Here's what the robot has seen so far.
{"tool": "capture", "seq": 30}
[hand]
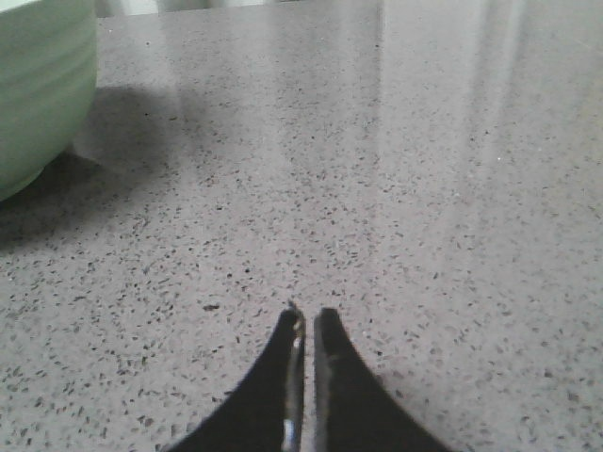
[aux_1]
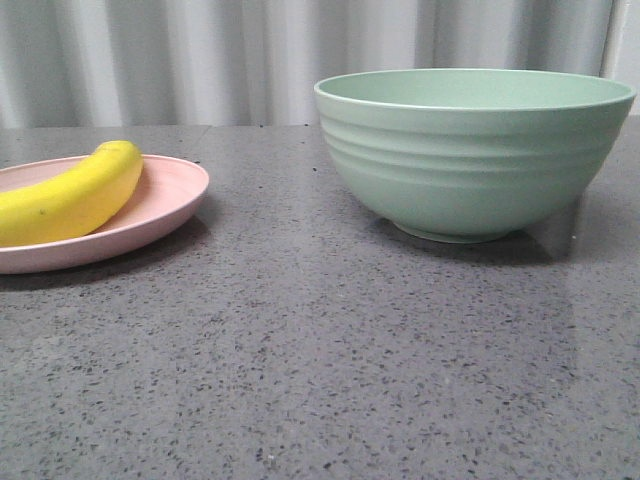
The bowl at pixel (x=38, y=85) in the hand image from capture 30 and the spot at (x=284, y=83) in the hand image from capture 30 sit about 0.195 m from each other.
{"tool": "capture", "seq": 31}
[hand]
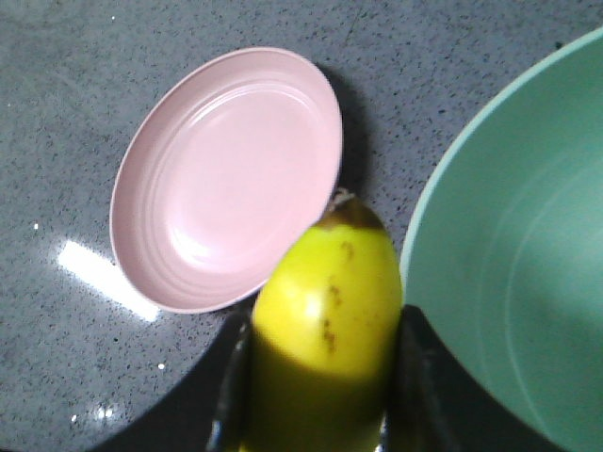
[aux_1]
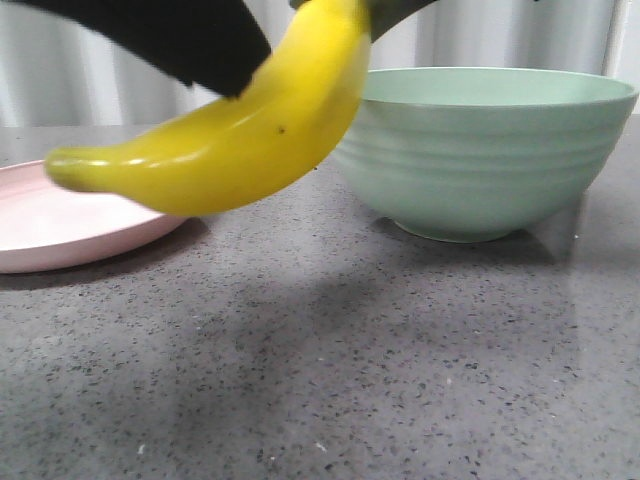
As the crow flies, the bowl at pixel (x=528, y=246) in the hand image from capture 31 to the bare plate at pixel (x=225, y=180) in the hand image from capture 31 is 0.216 m.
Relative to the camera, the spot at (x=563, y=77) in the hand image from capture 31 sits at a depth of 0.168 m.
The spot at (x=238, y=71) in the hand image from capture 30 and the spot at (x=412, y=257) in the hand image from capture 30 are 0.260 m apart.
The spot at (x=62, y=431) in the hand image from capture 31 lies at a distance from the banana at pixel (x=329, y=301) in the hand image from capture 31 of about 0.330 m.
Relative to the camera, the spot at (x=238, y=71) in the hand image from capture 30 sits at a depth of 0.390 m.
